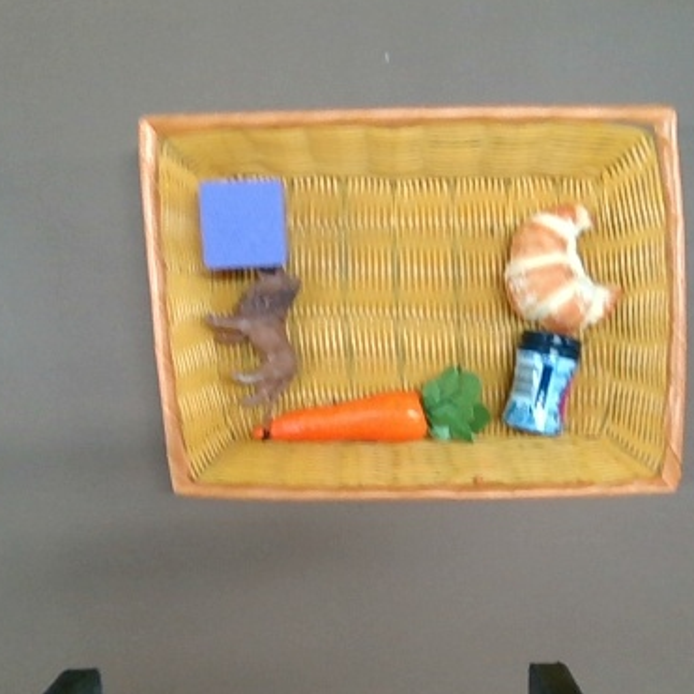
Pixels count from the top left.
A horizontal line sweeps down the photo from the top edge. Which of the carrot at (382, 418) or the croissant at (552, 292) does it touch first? The croissant.
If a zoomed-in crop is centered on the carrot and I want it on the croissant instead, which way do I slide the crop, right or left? Right.
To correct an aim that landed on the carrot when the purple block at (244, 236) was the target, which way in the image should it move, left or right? Left.
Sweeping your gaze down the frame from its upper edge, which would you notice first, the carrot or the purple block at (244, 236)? The purple block.
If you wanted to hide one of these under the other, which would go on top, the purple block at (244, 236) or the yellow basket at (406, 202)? The yellow basket.
